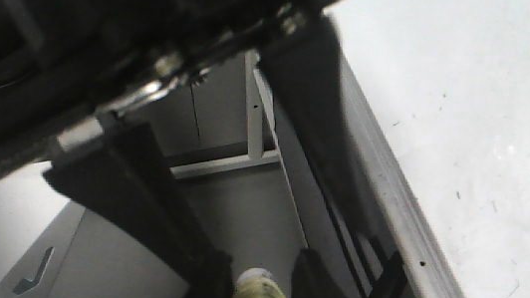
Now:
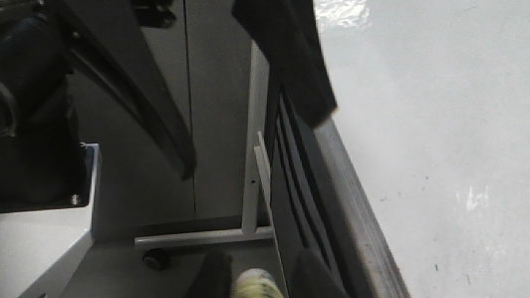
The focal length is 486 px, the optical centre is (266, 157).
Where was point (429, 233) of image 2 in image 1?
[449, 158]
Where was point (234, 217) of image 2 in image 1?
[240, 144]
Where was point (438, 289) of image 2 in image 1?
[461, 218]
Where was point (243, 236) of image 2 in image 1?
[250, 162]
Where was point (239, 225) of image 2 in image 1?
[246, 151]
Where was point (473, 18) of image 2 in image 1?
out of view
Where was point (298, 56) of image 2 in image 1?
moved
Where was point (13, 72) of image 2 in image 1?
moved
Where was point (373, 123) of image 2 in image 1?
[379, 38]
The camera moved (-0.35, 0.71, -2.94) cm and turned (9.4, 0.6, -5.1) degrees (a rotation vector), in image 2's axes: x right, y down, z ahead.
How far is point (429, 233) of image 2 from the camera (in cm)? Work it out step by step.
Match in image 1: (449, 158)
Lens distortion: small
Corrected for the turn = (449, 158) rotated by (-9.4, -0.6, 5.1) degrees = (442, 255)
Disparity in y = 255 − 233 = 22 px
Pixels from centre = 255 − 157 = 98 px
Depth = (focal length × move down − pixels from centre × move ahead) / disparity = (486 × 0.71 − 98 × (-2.94)) / 22 = (345.06 − (-288.12)) / 22 = 633.18 / 22 = 28.8 cm
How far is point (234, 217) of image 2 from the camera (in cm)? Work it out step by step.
Match in image 1: (240, 144)
Lens distortion: small
Corrected for the turn = (240, 144) rotated by (-9.4, -0.6, 5.1) degrees = (232, 222)
Disparity in y = 222 − 217 = 5 px, too small to triangulate
Depth by eye ≈ 132.9 cm
